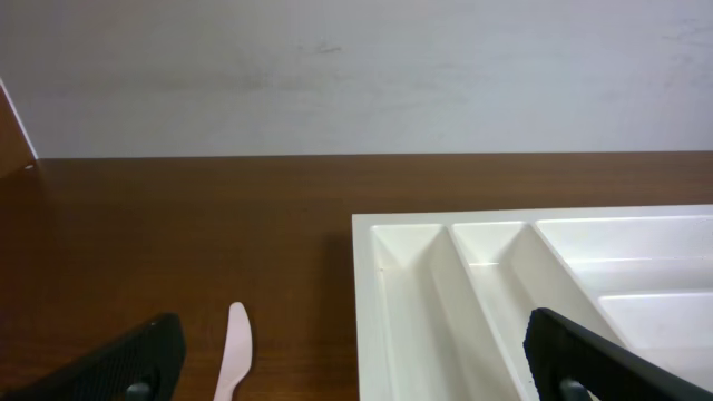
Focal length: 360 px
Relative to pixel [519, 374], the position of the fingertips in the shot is higher.
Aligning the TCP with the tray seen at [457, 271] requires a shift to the right.
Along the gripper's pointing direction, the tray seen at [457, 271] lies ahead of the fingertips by 185mm.
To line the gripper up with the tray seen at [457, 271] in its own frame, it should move 87mm to the right and 121mm down.
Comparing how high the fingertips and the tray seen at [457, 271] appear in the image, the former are lower.
